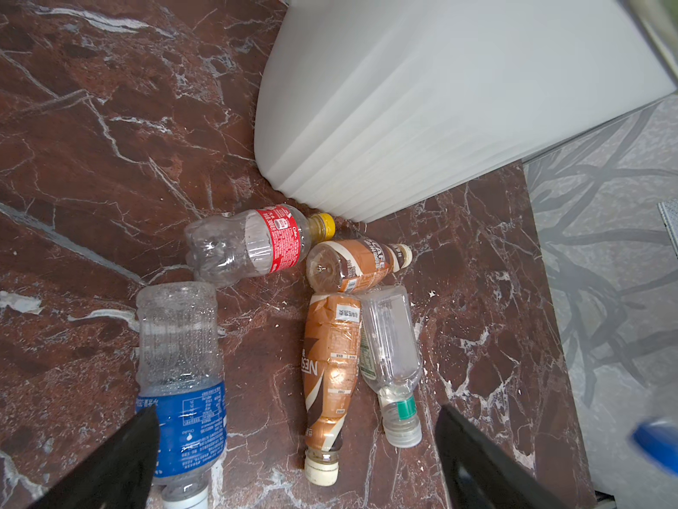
The separation between the fingertips and the blue-labelled bottle @ (x=182, y=357) measures 14.2 cm.
In end-effector coordinates, the vertical delta from the gripper's pointing axis to the white cap @ (x=322, y=472) is 19.7 cm down.
Relative to the gripper, the white cap @ (x=322, y=472) is on the right.
